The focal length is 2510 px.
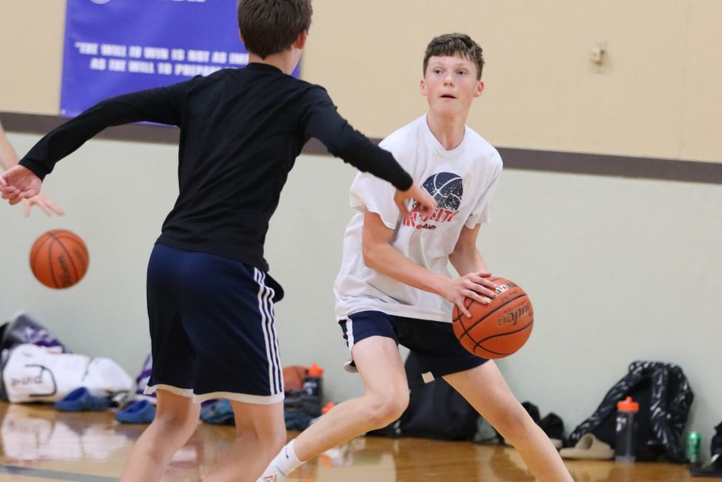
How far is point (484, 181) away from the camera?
29.5 feet

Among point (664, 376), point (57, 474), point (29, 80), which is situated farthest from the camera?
point (29, 80)

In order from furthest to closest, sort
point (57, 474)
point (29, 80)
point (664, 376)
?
point (29, 80) > point (664, 376) > point (57, 474)

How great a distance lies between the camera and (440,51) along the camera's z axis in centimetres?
909

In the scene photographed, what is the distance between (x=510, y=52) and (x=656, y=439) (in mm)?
2711

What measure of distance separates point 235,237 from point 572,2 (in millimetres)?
9036

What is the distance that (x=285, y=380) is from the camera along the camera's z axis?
15787 millimetres

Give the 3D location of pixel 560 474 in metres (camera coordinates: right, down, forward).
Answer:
(0.67, 0.78, 8.42)

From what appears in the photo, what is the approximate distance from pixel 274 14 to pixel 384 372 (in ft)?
6.21

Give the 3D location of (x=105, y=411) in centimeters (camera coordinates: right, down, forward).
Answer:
(-163, 109, 1604)

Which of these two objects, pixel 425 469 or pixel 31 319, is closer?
pixel 425 469

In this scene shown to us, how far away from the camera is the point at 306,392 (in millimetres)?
15686

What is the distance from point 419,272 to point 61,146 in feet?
5.79

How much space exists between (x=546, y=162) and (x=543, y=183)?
13 cm

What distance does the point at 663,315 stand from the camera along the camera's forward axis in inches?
599

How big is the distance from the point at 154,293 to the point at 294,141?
1.86 ft

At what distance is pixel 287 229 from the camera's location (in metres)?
16.6

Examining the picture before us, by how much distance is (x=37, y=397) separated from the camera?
52.9ft

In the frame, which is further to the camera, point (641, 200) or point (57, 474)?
point (641, 200)

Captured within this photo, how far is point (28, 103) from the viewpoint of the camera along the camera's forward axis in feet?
57.3

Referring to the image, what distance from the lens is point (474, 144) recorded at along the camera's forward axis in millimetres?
9063

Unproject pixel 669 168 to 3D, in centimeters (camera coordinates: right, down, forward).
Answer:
(188, -44, 1528)

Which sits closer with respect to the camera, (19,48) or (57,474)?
(57,474)
